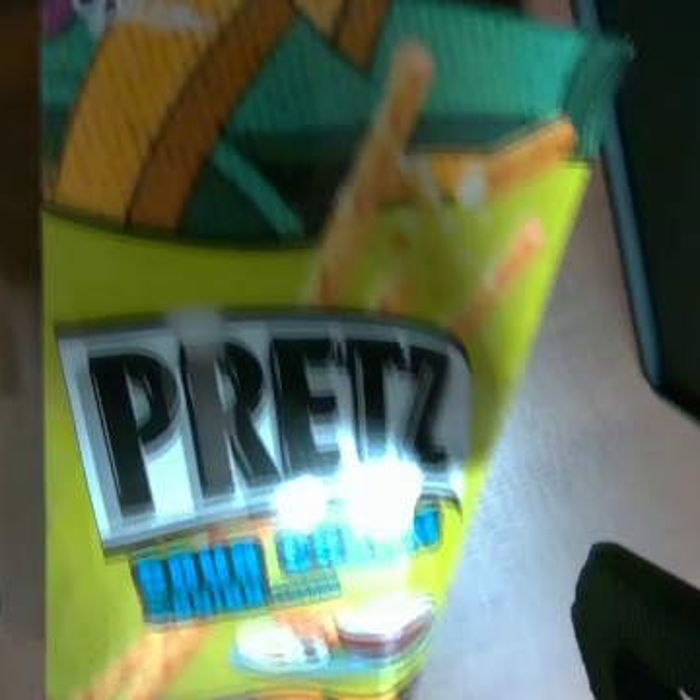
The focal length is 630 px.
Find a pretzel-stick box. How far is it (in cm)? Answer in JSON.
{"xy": [317, 172], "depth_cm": 8.6}
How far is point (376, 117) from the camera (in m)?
0.09
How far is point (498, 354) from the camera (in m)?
0.10
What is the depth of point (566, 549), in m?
0.16
